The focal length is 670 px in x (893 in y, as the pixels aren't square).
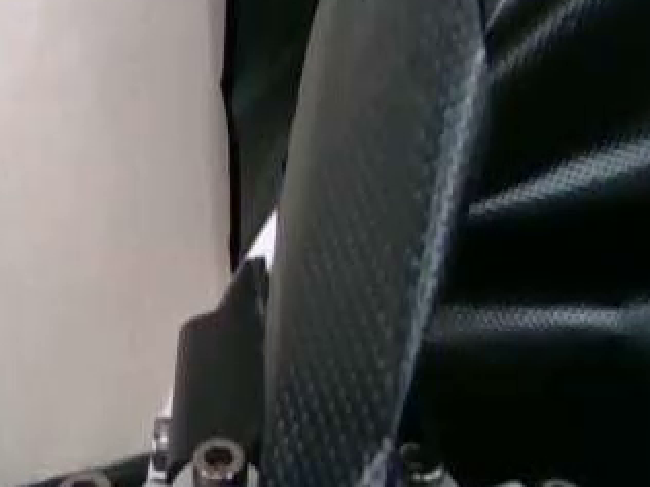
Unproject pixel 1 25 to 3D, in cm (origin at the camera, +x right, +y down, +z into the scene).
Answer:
(-17.1, -8.7, 33.5)

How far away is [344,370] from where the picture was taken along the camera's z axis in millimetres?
92

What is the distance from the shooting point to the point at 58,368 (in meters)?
0.445

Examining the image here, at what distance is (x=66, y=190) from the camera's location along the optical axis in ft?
1.288

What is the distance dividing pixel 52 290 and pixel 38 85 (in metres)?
0.110

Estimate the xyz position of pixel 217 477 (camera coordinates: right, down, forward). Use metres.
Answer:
(-0.016, 0.026, 0.095)

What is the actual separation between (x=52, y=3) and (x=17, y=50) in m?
0.028

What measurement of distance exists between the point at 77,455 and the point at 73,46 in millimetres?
245

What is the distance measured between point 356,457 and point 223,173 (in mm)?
358

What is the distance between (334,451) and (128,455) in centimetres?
45.3

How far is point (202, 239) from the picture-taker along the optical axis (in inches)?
17.69

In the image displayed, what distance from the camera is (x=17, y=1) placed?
1.093ft

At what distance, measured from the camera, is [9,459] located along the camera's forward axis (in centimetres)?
45.9

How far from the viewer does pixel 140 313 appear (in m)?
0.454

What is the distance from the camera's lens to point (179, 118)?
406 mm

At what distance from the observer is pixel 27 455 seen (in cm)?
46.5

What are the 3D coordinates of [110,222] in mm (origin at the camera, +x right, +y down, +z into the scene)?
(-139, -10, 416)
